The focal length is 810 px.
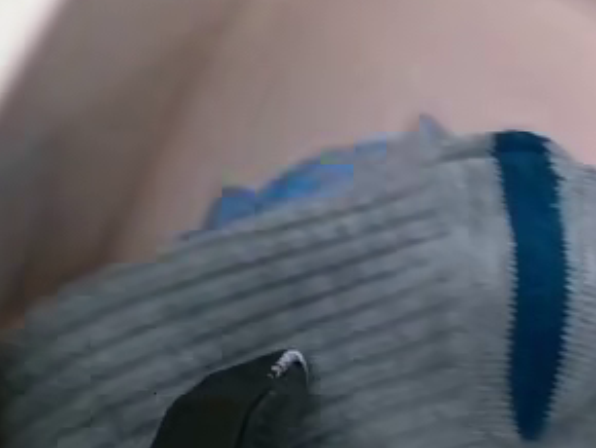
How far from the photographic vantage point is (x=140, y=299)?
0.101 m

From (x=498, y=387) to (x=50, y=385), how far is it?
54 mm

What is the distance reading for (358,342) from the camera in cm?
10.2

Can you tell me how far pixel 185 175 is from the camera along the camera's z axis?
0.175 metres

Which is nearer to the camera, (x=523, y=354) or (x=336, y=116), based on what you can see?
(x=523, y=354)

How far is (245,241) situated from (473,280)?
29 mm

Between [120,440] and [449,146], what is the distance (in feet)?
0.189

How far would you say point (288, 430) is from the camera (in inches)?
3.48

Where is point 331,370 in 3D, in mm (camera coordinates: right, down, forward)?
(4, 19, 101)

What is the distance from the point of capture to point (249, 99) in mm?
189

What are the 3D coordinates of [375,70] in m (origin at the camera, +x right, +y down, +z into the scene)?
(0.020, -0.038, 0.204)

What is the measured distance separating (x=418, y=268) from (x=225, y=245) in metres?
0.025

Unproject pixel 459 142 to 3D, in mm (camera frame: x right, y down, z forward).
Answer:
(23, -11, 113)

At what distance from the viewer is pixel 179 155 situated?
0.176m

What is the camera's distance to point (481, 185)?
10.7cm

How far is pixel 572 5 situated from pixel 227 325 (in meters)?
0.179

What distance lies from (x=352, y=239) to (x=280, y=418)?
28mm

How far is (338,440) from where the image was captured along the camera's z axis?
0.100 m

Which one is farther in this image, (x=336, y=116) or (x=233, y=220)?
(x=336, y=116)

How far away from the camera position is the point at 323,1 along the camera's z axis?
20.6 cm

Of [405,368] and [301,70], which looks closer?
[405,368]
